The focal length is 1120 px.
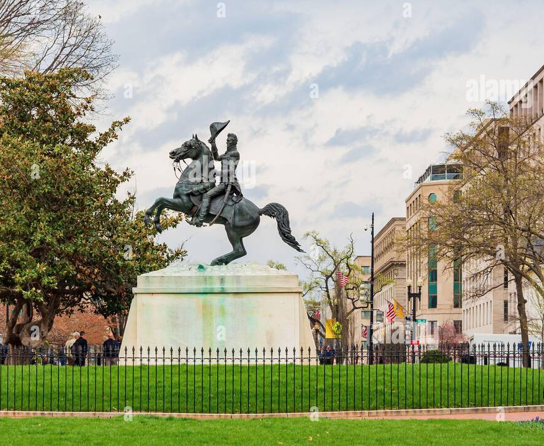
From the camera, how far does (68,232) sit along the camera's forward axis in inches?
1380

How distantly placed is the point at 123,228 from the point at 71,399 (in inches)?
595

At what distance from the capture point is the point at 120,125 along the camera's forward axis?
37.2 meters

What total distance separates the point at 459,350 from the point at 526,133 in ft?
84.6

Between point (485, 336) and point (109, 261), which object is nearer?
point (109, 261)

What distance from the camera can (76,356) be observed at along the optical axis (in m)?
22.2

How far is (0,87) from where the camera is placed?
35784 mm

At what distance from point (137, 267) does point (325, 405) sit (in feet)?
52.5

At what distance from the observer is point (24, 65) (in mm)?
34013

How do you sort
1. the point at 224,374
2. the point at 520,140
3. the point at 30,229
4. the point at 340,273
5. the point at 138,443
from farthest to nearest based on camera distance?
1. the point at 340,273
2. the point at 520,140
3. the point at 30,229
4. the point at 224,374
5. the point at 138,443

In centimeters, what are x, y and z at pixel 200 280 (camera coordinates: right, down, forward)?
(-159, 128, 2487)

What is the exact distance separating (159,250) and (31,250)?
428cm

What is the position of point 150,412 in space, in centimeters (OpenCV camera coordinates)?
(-210, 327, 1927)

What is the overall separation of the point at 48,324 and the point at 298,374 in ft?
55.7

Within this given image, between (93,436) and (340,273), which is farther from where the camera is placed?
(340,273)

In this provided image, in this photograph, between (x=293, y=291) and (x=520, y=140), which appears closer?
(x=293, y=291)

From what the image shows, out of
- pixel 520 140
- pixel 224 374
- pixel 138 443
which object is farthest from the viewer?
pixel 520 140

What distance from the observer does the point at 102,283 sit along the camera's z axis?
3608 cm

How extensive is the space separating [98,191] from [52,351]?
743 cm

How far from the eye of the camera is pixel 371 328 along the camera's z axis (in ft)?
145

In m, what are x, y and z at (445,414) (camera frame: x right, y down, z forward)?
(3.06, 3.37, 19.93)

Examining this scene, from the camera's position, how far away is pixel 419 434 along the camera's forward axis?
1537 cm

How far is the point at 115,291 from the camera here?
1429 inches
